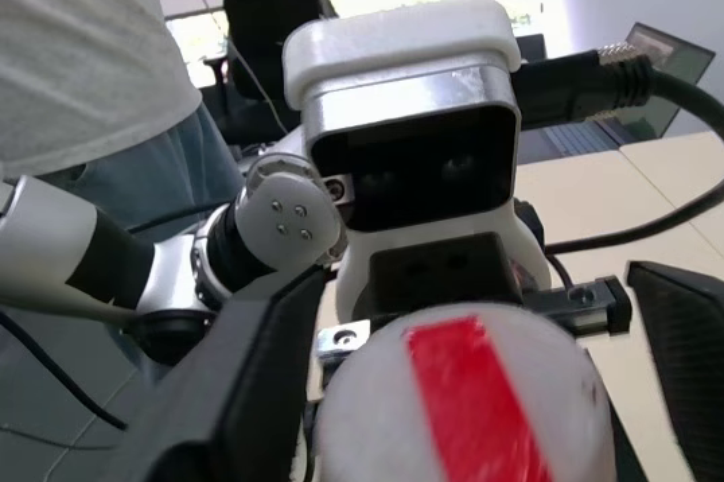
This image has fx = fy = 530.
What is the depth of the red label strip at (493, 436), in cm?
7.3
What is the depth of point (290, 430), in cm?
8.0
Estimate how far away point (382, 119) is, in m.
0.101
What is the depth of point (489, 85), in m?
0.102
